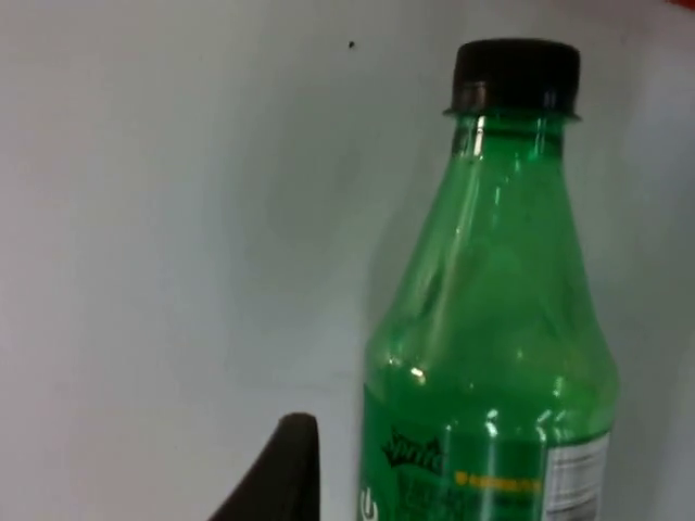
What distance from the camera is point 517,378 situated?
14.9cm

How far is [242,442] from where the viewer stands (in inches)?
8.37

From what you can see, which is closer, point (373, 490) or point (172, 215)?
point (373, 490)

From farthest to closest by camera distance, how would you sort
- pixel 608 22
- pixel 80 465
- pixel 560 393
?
1. pixel 80 465
2. pixel 608 22
3. pixel 560 393

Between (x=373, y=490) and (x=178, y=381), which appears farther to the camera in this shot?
(x=178, y=381)

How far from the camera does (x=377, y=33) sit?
195mm

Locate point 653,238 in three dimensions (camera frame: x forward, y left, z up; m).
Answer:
(0.199, -0.092, 0.012)

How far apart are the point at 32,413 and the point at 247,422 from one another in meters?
0.069

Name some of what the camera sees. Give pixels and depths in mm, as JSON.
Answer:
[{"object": "black cap", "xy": [513, 76], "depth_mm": 155}]

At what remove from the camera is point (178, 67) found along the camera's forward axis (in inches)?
7.80

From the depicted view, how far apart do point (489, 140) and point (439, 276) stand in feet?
0.114

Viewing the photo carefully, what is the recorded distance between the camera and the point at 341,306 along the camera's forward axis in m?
0.206

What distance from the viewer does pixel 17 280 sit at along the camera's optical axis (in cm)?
20.8

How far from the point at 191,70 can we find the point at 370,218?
0.069 metres

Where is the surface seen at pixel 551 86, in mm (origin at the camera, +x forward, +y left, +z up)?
(156, -48, 45)

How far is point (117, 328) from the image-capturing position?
0.209 meters

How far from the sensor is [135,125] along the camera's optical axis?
201 millimetres

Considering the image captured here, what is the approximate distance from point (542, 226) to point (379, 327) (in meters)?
0.060
